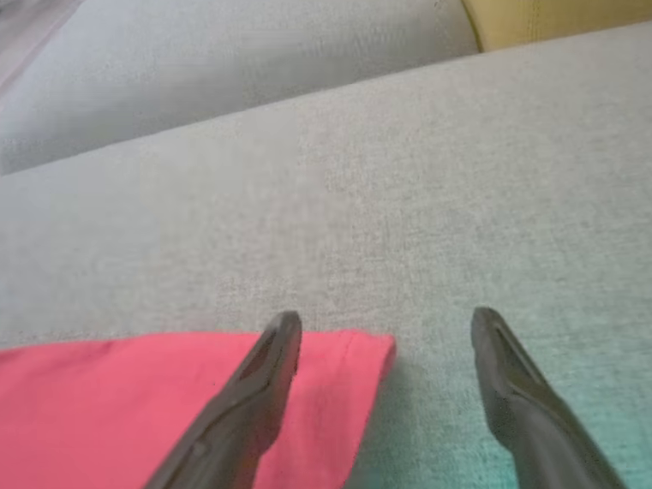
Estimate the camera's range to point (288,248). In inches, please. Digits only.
6.8

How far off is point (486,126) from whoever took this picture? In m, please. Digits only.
0.196

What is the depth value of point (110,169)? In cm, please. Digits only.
27.5

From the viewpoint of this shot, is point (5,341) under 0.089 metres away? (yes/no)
No.

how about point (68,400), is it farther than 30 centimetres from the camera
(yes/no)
No.

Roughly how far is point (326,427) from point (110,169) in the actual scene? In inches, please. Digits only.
8.9

